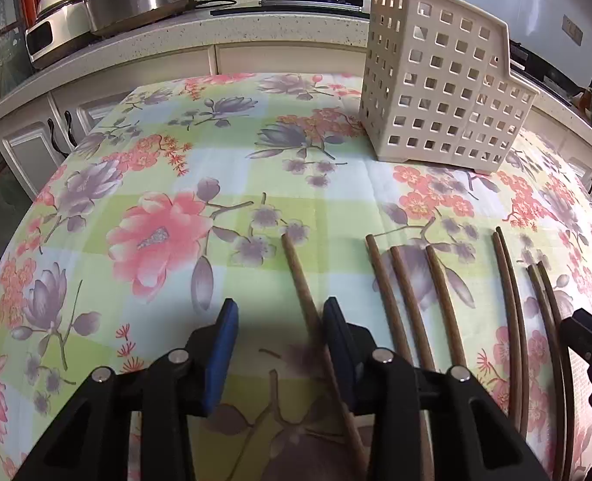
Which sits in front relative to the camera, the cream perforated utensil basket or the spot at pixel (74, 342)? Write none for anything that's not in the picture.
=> spot at pixel (74, 342)
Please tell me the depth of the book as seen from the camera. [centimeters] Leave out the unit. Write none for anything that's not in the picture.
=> none
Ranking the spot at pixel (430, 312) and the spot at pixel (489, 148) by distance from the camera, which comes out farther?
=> spot at pixel (489, 148)
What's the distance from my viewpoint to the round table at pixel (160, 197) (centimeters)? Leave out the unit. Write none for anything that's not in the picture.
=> 18
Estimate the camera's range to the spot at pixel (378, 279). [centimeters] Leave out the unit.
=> 14
